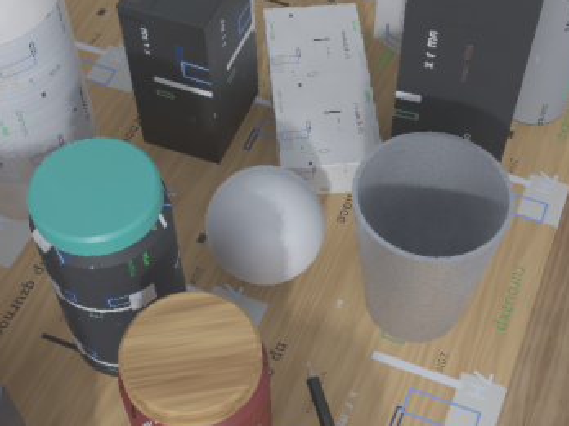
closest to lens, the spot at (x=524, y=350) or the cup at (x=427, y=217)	cup at (x=427, y=217)
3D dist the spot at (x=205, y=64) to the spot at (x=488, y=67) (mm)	169
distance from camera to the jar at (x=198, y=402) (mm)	428
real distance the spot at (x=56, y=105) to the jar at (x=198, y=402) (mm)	234
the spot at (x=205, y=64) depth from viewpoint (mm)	597
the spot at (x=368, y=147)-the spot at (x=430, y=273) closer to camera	spot at (x=430, y=273)
